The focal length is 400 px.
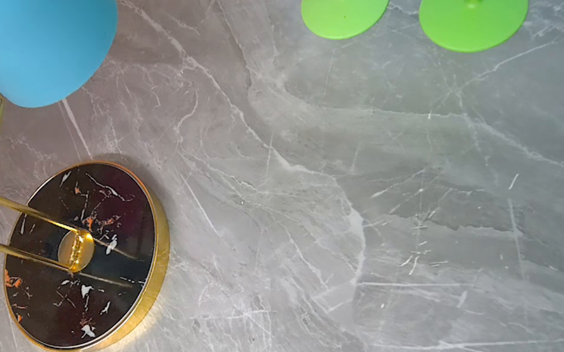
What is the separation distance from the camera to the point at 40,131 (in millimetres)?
396

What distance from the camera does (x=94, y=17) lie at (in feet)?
0.66

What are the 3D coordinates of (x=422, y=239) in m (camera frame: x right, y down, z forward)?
(0.095, 0.043, 0.287)

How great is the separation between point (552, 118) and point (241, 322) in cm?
25.5

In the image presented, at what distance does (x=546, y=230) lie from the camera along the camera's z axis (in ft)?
0.91

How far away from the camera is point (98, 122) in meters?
0.38

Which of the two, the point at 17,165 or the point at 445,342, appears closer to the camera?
the point at 445,342

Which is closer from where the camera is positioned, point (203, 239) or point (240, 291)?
point (240, 291)

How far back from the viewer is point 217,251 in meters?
0.31

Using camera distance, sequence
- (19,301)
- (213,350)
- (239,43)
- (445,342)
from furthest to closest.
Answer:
(239,43), (19,301), (213,350), (445,342)

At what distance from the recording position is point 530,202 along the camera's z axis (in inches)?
11.20

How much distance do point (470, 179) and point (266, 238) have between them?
0.490 ft

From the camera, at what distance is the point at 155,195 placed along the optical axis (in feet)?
1.09

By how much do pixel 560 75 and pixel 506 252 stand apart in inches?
5.01

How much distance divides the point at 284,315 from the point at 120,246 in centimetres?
14.2

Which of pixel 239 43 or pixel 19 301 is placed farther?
pixel 239 43

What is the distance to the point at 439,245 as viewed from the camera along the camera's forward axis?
0.930 feet

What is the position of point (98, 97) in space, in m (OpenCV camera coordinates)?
(-0.189, -0.075, 0.395)

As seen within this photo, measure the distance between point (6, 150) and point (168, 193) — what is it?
20.9cm

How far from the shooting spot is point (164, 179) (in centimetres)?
34.4

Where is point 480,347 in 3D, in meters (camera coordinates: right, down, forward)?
(0.123, 0.102, 0.256)

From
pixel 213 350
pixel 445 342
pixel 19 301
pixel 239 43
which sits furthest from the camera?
pixel 239 43

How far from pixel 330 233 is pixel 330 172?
47 millimetres
